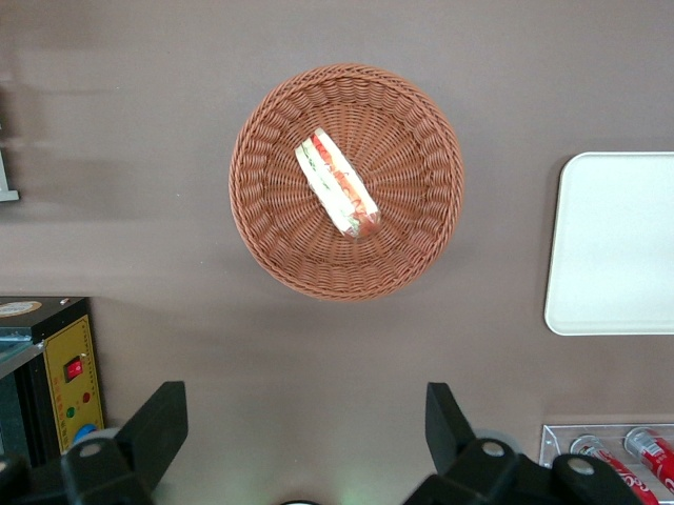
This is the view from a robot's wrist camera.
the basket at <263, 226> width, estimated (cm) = 29
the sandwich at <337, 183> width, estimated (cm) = 5
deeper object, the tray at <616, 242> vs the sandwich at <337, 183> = tray
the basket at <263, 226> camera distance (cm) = 55
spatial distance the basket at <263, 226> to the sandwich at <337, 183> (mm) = 134
